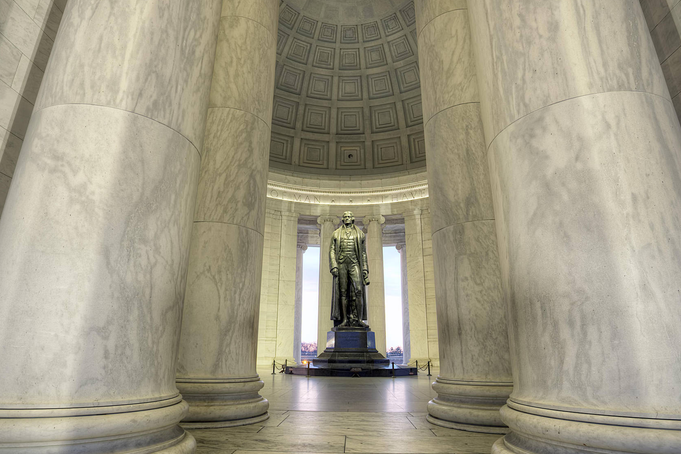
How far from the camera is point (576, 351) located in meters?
4.65

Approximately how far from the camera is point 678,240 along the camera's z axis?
459cm

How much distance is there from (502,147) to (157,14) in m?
5.47

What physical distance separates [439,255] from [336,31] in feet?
137

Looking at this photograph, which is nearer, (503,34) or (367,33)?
(503,34)

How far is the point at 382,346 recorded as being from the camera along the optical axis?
41.2 meters

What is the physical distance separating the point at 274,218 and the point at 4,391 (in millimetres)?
41844

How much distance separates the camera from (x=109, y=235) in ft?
16.5

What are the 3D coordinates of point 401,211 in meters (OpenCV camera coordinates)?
(6.85, -1.77, 46.38)

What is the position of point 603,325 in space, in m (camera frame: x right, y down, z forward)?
(2.89, 1.08, 4.54)

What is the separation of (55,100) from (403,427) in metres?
9.25

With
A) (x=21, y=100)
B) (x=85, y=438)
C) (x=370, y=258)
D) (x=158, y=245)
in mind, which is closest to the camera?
(x=85, y=438)

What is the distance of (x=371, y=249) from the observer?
44.6 meters

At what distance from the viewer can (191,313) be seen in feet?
32.1

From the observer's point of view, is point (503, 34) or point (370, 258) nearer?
point (503, 34)

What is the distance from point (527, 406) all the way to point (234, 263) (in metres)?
7.60

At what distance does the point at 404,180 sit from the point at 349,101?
12.9 m

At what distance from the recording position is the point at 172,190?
5823 millimetres

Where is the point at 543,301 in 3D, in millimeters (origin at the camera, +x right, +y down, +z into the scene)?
(2492, 919, 5080)

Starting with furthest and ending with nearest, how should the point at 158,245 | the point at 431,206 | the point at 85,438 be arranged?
the point at 431,206, the point at 158,245, the point at 85,438

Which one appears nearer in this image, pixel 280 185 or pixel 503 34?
pixel 503 34

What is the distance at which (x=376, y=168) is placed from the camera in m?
51.4

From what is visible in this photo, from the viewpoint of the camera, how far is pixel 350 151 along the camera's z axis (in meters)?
51.9
